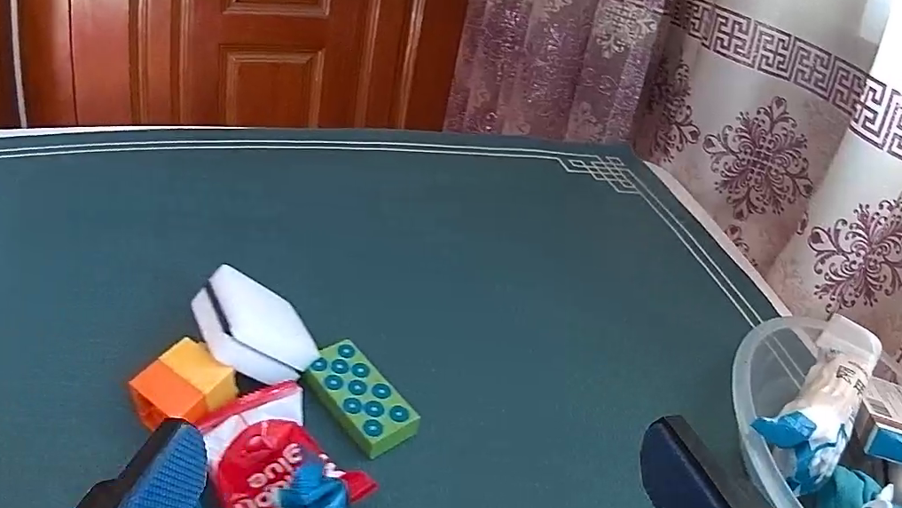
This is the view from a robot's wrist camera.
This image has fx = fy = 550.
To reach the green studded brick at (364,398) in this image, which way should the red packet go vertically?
Up.
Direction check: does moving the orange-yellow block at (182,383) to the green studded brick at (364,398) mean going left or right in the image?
Right.
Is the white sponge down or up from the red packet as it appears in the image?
Up.
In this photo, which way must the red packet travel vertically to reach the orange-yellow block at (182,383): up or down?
Up.
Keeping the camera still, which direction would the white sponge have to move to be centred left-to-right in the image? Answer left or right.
Right.
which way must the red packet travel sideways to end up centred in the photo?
Right.
